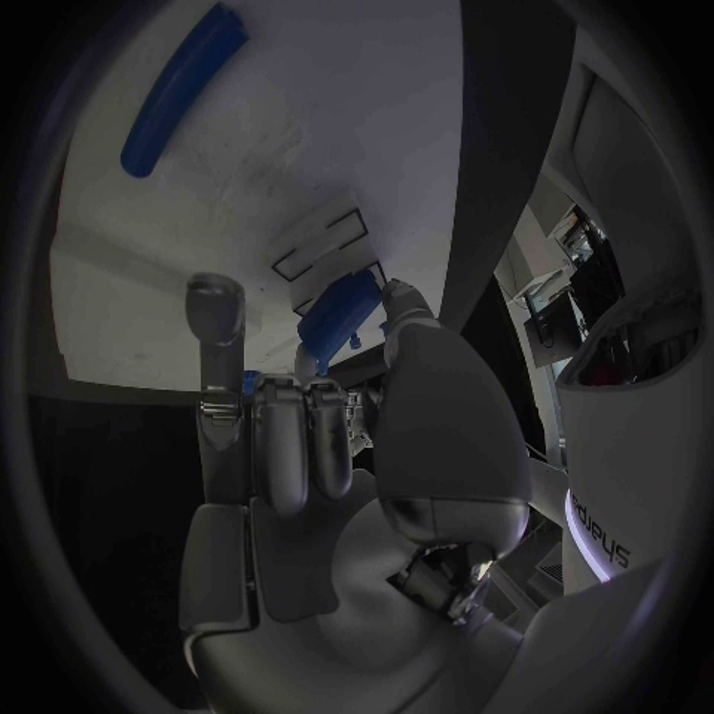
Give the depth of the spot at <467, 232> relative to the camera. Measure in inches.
5.7 inches.
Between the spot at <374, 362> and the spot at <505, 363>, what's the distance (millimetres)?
1076 millimetres.
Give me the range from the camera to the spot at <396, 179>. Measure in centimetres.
9.0 centimetres.
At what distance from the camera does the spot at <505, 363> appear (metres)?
1.049 metres.
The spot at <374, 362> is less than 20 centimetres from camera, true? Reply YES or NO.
NO.
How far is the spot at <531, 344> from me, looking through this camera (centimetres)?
113.0 centimetres.
